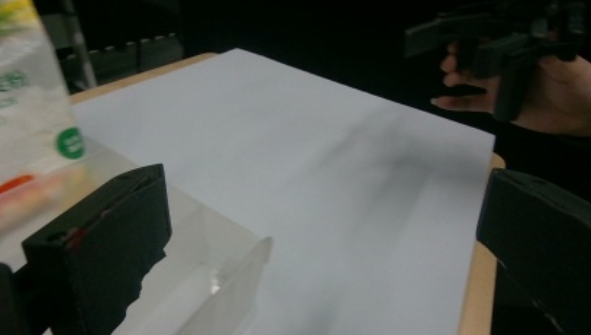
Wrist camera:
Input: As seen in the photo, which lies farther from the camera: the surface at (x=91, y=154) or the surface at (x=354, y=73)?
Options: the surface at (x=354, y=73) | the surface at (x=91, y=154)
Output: the surface at (x=354, y=73)
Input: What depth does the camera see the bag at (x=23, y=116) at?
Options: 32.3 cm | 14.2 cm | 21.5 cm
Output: 21.5 cm
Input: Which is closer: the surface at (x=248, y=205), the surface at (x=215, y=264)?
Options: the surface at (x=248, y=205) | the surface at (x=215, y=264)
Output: the surface at (x=215, y=264)
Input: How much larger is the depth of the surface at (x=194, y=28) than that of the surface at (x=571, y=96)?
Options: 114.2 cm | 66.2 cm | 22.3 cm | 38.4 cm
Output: 114.2 cm
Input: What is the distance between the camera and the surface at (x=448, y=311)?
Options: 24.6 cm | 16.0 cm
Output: 24.6 cm
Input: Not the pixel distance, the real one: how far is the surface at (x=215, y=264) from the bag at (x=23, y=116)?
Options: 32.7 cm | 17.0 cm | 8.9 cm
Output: 17.0 cm
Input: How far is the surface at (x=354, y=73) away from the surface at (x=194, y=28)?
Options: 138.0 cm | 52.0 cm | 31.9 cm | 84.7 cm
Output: 84.7 cm
